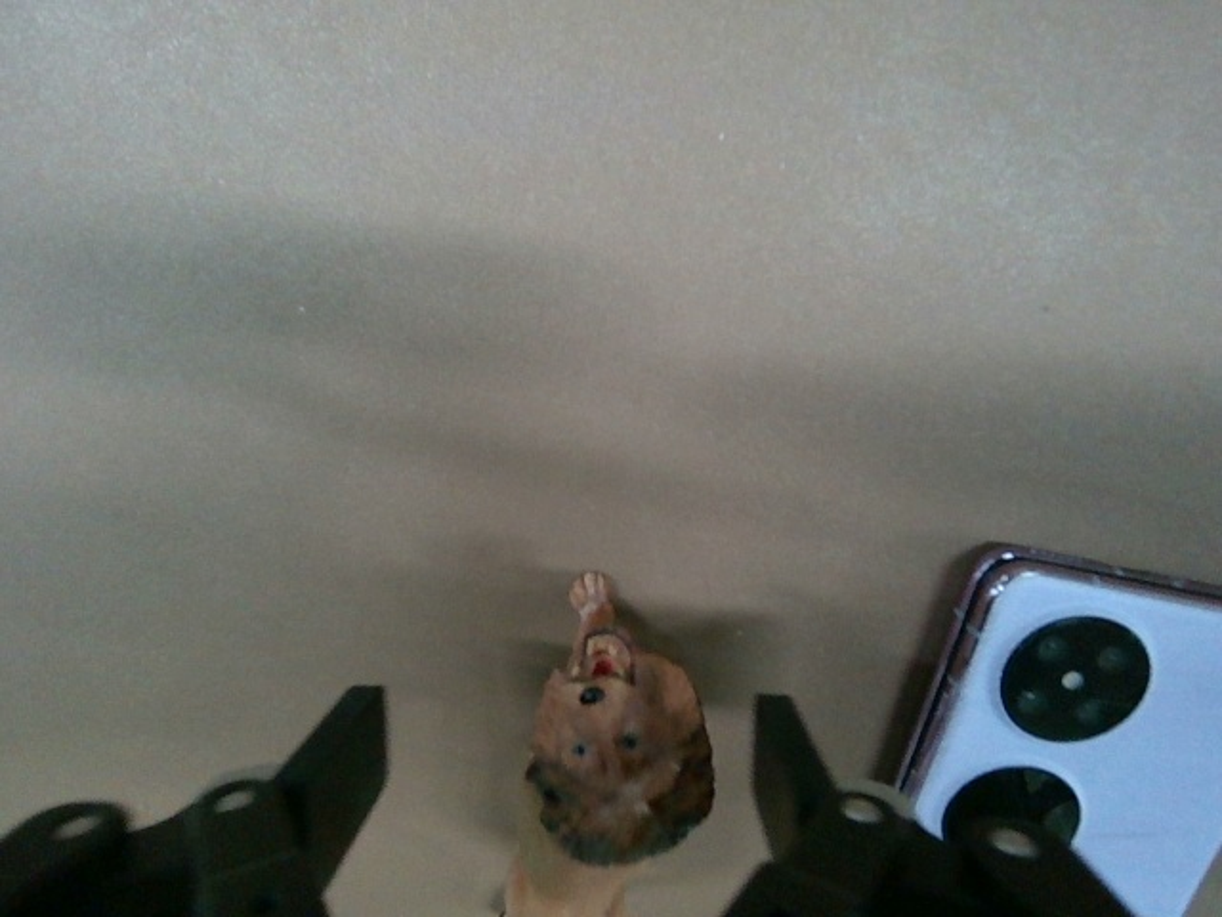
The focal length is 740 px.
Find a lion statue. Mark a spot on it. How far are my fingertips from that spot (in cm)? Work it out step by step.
Where the fingertips would meet: pixel (570, 746), depth ≈ 16.4 cm
Lion statue: pixel (615, 755), depth ≈ 11.1 cm
Ahead = object depth − fingertip depth = 11.1 − 16.4 = -5.3 cm
Right of the fingertips ≈ 1.0 cm
Down from the fingertips ≈ -1.9 cm
Total distance = √(ahead² + right² + down²) = √((-5.3)² + 1.0² + (-1.9)²) = 5.7 cm
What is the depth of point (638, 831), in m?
0.113
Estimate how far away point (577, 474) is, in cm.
17.0
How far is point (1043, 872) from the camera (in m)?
0.095
